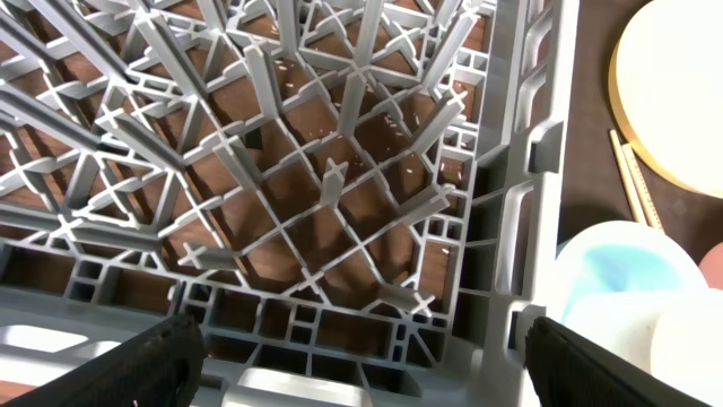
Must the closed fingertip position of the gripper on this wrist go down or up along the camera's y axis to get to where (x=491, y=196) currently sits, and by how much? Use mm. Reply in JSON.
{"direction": "up", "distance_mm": 39}

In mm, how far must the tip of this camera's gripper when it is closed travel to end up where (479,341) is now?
146

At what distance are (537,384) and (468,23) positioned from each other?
0.19 metres

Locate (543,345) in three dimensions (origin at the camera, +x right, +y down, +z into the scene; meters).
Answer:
(0.043, 0.034, 0.088)

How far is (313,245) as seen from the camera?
0.25m

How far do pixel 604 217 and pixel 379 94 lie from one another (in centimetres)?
20.2

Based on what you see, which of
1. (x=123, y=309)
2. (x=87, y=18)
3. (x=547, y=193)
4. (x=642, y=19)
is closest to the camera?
(x=547, y=193)

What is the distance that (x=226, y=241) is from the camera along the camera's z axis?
24.9cm

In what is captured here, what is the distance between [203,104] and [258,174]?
2.43 inches

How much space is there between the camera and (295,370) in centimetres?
23.5

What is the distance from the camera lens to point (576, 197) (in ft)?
0.94

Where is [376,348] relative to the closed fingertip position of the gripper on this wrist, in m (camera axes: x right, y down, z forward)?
(0.009, 0.064, 0.152)

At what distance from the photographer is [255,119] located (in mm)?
256

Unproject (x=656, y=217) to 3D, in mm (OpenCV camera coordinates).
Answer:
(234, 11, 290)

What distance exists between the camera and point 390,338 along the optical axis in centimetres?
24.4

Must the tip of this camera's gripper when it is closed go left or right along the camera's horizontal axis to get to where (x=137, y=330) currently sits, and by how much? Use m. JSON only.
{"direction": "left", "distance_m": 0.123}

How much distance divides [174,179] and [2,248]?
10.5 centimetres

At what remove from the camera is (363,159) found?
0.26 meters

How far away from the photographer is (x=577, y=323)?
0.730 feet

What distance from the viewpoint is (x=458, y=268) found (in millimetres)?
256

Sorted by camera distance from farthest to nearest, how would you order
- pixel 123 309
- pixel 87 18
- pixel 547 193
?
pixel 87 18, pixel 123 309, pixel 547 193

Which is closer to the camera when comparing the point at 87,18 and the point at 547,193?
the point at 547,193

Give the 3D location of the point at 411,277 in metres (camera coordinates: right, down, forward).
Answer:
(0.032, 0.050, 0.253)

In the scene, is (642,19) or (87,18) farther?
(642,19)

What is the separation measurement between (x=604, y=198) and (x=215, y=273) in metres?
0.30

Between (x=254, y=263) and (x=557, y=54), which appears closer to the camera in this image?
(x=557, y=54)

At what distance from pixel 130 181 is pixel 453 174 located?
0.733 feet
